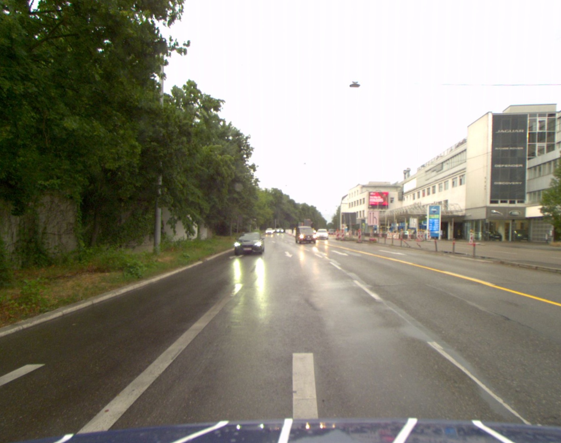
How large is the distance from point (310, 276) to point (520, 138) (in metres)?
54.2

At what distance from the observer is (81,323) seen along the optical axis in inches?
293

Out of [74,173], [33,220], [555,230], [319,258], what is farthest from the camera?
[555,230]

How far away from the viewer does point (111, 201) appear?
1581cm

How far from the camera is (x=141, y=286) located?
11.0 meters

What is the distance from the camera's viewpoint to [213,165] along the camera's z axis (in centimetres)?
2966

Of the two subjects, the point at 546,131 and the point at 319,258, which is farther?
the point at 546,131

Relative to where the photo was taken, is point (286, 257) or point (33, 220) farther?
point (286, 257)

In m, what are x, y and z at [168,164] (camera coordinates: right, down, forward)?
(-4.83, -2.45, 16.15)

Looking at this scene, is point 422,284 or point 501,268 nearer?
point 422,284

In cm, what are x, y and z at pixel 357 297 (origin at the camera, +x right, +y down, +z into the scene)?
(185, 182, 864)

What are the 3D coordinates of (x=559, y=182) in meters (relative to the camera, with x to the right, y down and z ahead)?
(29.42, -4.02, 38.05)

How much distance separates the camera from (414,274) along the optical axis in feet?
41.4

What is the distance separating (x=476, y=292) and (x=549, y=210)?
38.9m

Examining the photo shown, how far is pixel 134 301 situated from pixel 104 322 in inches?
94.4

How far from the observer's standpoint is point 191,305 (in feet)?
28.0

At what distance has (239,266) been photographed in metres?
17.0

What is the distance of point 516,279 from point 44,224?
622 inches

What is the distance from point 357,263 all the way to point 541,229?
4656cm

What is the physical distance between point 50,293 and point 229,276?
18.8 feet

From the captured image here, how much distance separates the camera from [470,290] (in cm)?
933

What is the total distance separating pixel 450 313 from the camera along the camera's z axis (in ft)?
22.5

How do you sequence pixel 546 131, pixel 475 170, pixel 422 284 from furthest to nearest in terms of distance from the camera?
pixel 475 170 > pixel 546 131 > pixel 422 284
